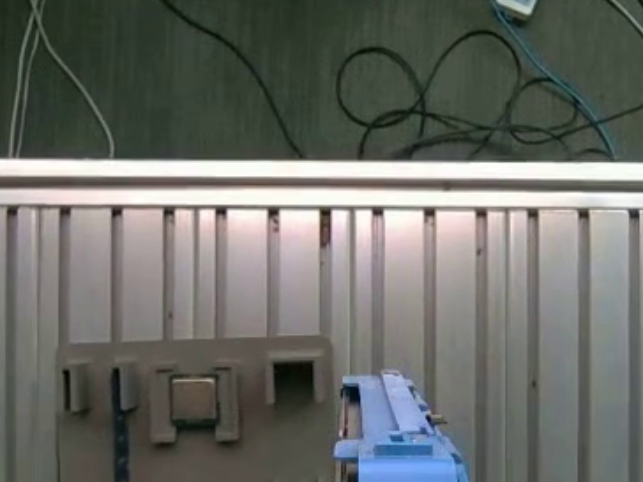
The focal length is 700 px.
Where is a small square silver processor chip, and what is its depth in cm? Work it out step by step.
Location: (193, 392)
Edges: (194, 376), (194, 426)
Size in the image = 426 - 376 = 50 px
Physical size ~ 3.6 cm
Depth = focal length * physical size / size in the image = 700 * 3.6 / 50 = 50.4 cm
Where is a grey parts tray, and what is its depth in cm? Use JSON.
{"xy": [198, 442], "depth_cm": 52.5}
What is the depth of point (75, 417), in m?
0.525
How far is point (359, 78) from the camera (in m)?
1.387
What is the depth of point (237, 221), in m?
0.538
